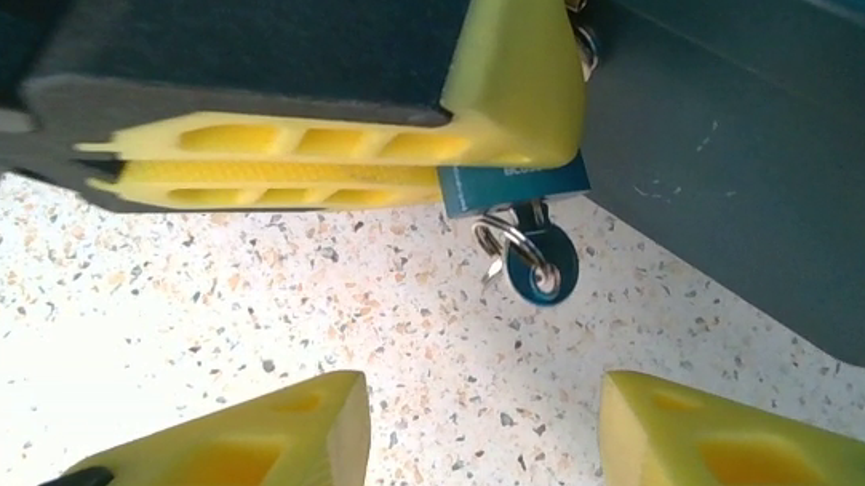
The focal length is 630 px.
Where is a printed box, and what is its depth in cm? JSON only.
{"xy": [760, 147], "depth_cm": 10.7}
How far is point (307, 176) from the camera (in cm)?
8.7
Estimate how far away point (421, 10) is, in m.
0.068
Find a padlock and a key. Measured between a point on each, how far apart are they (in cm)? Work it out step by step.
Padlock: pixel (498, 192), depth ≈ 9.4 cm
Key: pixel (534, 259), depth ≈ 9.8 cm
Difference across the image ≈ 1.2 cm
Depth difference = 9.8 − 9.4 = 0.4 cm
Straight-line distance = √(difference across the image² + depth difference²) = √(1.2² + 0.4²) = 1.3 cm
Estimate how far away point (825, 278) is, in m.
0.121
